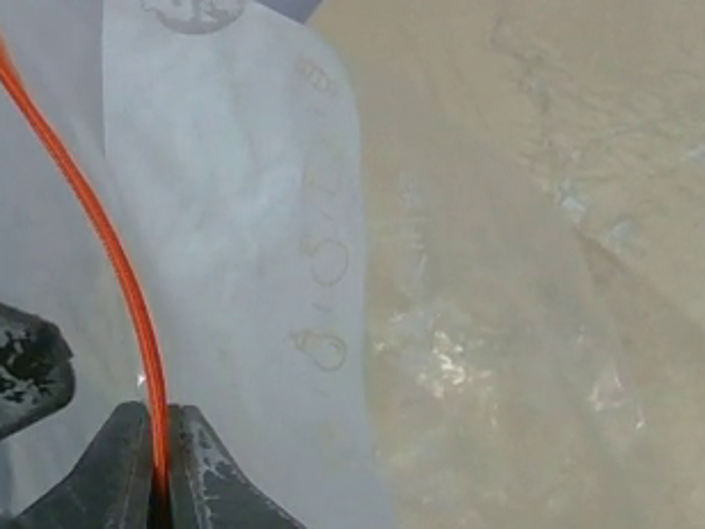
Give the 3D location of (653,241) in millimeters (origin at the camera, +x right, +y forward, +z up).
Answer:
(101, 365, 9)

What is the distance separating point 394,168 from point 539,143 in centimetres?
6.1

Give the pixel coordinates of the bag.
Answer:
(230, 168)

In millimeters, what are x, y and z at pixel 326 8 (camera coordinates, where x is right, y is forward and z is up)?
(-14, 509, 132)

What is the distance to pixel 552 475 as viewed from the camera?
359mm

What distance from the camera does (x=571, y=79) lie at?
406mm

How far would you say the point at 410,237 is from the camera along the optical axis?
0.41 meters

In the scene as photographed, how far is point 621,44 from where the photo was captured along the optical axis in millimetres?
398

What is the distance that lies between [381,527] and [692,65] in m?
0.20

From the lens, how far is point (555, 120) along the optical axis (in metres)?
0.41

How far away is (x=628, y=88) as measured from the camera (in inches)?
15.35

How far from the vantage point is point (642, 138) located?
14.96 inches

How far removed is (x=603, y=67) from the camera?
1.310 ft

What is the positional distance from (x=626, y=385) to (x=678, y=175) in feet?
0.25

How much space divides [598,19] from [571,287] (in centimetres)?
11.0
